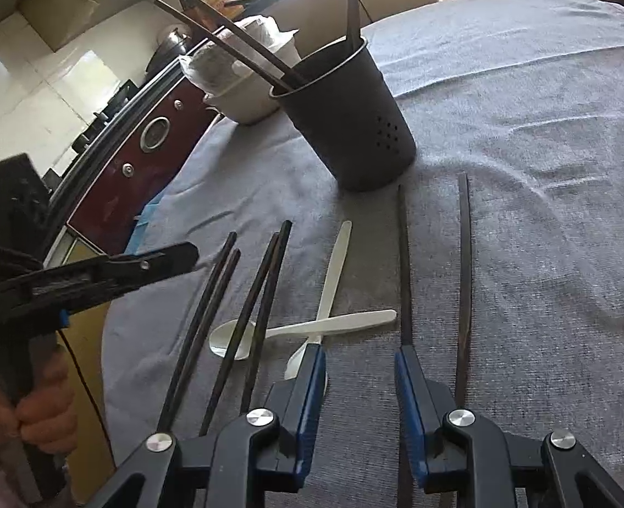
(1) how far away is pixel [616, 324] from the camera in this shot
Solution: roughly 10.9 centimetres
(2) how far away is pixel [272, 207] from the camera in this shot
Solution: roughly 33.3 centimetres
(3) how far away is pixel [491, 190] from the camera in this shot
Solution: roughly 19.6 centimetres
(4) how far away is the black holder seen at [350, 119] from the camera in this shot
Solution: roughly 21.4 centimetres
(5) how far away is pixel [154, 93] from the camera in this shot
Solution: roughly 68.2 centimetres
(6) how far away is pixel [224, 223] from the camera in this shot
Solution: roughly 37.3 centimetres
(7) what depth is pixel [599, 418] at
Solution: roughly 9.3 centimetres
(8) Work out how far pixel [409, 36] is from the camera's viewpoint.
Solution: roughly 43.3 centimetres
